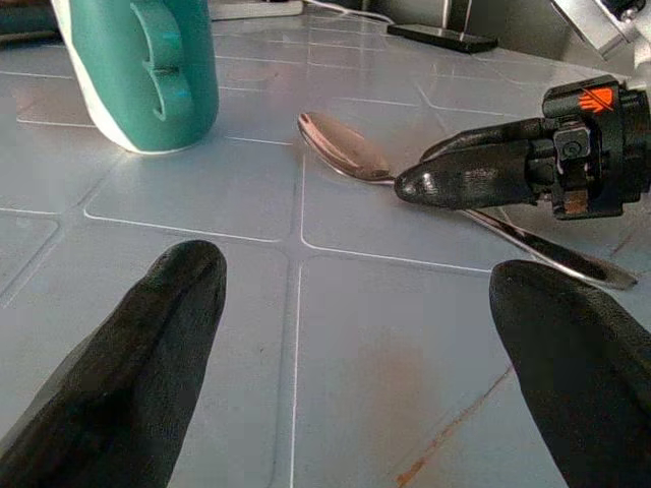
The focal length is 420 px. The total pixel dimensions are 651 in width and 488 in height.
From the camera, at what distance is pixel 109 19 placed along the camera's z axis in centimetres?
19.1

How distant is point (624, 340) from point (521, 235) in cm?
14.1

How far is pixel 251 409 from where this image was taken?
0.399 feet

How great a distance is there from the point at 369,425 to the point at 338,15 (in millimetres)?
752

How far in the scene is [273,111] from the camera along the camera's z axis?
1.043 feet

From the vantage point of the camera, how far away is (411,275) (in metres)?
0.173

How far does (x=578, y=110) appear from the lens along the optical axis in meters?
0.165

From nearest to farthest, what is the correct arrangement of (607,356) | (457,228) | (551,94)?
(607,356) → (551,94) → (457,228)

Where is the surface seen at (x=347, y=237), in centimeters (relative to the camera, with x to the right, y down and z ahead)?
(0.9, -0.3, 19.2)

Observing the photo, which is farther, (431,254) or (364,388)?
(431,254)

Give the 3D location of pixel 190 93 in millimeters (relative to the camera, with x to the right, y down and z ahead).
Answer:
(-70, -77, 211)

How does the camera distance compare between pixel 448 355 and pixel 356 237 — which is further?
pixel 356 237

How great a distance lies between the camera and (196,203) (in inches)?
8.20

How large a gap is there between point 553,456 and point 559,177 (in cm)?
12.9

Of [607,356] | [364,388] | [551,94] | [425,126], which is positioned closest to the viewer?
[607,356]

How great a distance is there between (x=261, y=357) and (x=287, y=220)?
0.080m

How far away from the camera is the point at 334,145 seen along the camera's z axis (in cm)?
23.2

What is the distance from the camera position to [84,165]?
0.776ft

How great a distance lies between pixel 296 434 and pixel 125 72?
0.191m

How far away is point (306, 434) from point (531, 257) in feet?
0.423

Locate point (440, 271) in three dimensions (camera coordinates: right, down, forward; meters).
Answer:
(0.048, 0.012, 0.175)

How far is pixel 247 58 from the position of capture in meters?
0.449

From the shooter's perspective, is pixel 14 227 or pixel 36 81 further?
pixel 36 81
